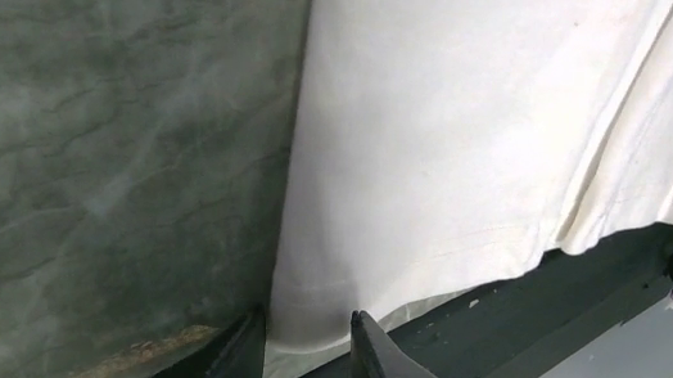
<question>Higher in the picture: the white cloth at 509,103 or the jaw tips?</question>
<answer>the white cloth at 509,103</answer>
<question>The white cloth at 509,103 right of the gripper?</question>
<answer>yes</answer>
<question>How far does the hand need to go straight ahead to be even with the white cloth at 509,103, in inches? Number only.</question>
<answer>2.0</answer>
